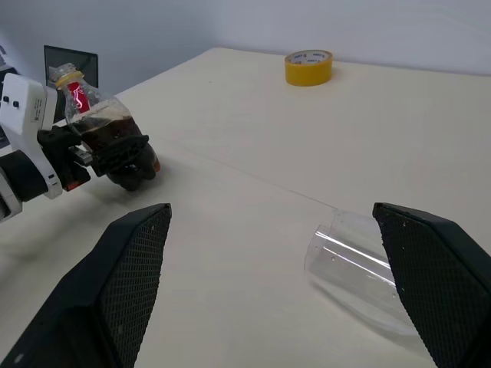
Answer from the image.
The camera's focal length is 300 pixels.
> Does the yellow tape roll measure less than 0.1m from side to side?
Yes.
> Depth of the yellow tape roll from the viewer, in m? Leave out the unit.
0.514
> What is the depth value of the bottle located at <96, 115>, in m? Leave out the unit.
0.313
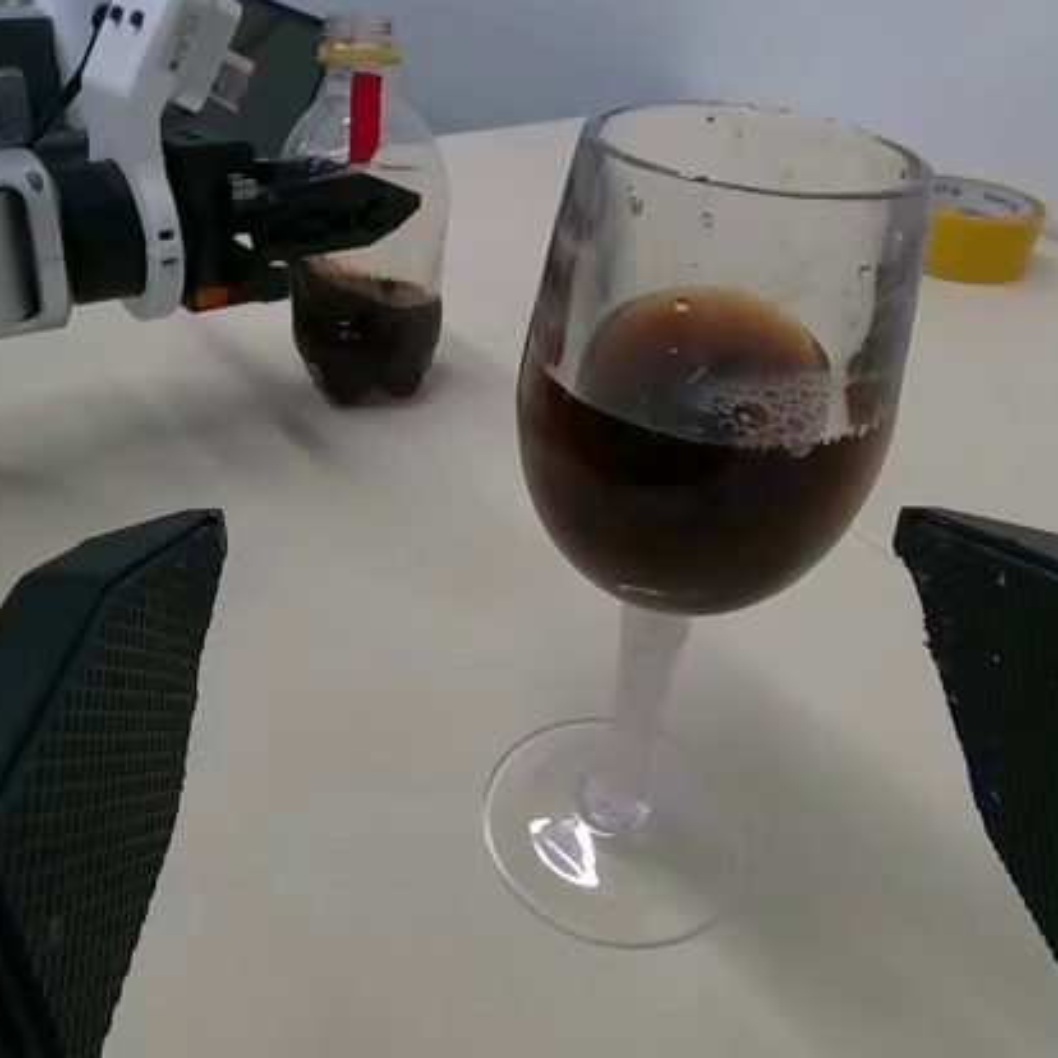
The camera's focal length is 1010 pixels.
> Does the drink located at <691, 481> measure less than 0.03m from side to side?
No.
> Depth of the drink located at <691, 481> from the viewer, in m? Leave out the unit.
0.178
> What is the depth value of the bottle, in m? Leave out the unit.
0.408
